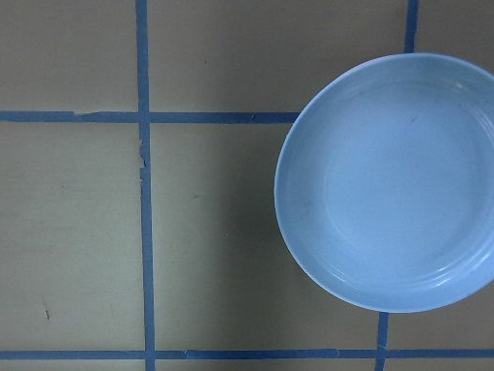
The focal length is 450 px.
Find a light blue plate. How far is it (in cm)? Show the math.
Pixel: (403, 160)
Opposite edges: (406, 54), (406, 311)
Span in pixels = 311 - 54 = 257 px
Actual span ~ 22.5 cm
Depth = focal length * actual span / span in pixels = 450 * 22.5 / 257 = 39.4 cm
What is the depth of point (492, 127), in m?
0.398
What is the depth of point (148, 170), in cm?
42.9
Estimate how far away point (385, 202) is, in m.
0.433
